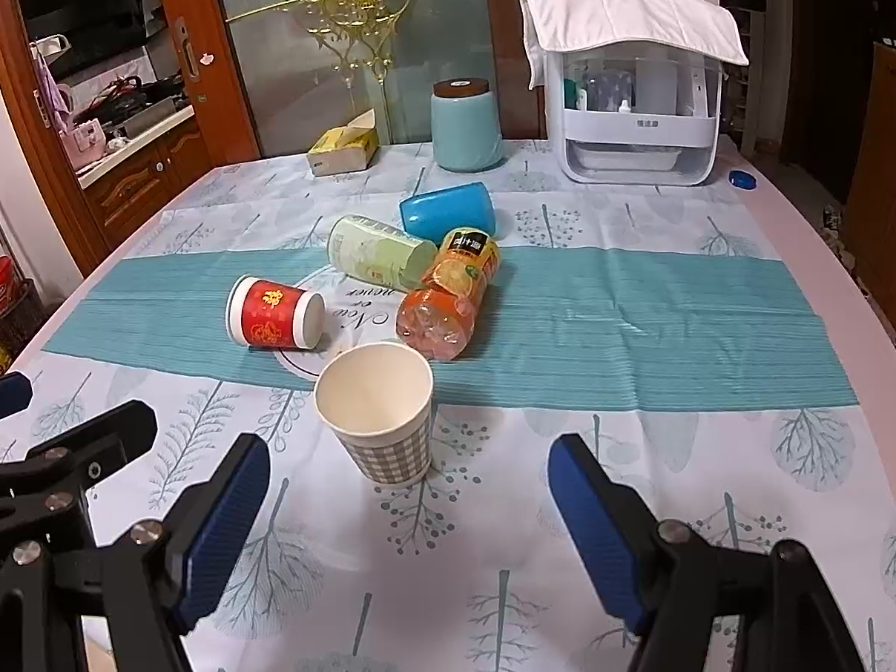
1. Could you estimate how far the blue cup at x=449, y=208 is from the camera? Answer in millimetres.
It's roughly 491 mm from the lens.
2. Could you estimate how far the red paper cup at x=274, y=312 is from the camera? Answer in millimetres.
It's roughly 395 mm from the lens.
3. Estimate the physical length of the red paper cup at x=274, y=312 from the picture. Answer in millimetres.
I'd put the red paper cup at x=274, y=312 at 95 mm.
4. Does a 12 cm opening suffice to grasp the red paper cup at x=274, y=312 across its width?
yes
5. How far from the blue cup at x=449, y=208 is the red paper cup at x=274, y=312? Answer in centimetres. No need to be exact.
Estimated: 22 cm.
